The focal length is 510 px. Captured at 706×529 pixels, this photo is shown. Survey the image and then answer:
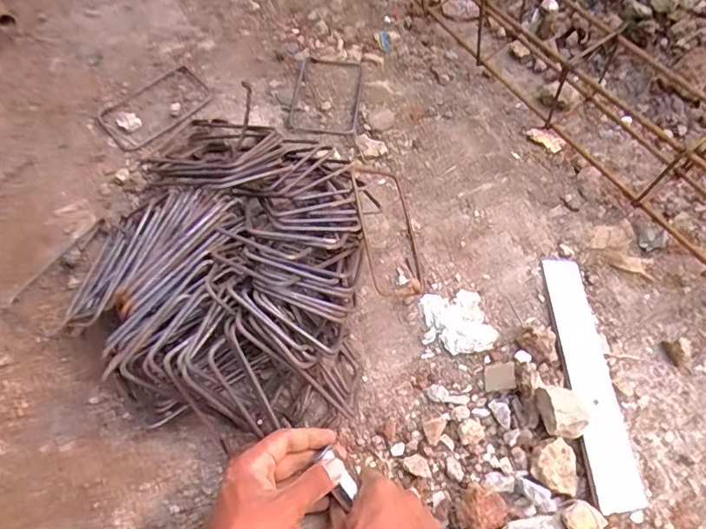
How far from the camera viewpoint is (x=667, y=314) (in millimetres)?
633

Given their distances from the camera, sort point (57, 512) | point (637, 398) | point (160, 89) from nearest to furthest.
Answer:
1. point (57, 512)
2. point (637, 398)
3. point (160, 89)

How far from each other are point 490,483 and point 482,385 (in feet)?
0.306

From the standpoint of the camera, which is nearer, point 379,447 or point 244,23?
point 379,447

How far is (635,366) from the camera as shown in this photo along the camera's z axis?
56.8 centimetres

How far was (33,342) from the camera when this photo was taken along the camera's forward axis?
55.0cm

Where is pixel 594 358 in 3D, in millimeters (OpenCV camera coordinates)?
(257, 101, 547)

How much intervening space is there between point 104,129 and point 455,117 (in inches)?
19.08

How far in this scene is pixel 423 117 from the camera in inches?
28.96

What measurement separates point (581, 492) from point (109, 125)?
705mm

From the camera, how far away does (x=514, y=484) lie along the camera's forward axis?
48.7 cm

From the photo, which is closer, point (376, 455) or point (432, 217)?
point (376, 455)

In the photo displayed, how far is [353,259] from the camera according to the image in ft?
1.776

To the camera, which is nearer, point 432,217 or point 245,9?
point 432,217

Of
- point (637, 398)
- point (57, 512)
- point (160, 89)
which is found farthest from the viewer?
point (160, 89)

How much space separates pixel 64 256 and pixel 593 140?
2.461ft

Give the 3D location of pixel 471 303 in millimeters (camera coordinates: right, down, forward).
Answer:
(133, 43, 575)

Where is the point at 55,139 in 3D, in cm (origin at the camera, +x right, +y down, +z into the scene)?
(-39.4, -16.6, 67.9)

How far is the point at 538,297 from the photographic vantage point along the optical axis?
579mm

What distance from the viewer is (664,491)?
0.506 meters

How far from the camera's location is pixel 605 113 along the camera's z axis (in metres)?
0.802

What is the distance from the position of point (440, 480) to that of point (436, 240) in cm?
26.2

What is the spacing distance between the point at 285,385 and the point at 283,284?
14.0 centimetres
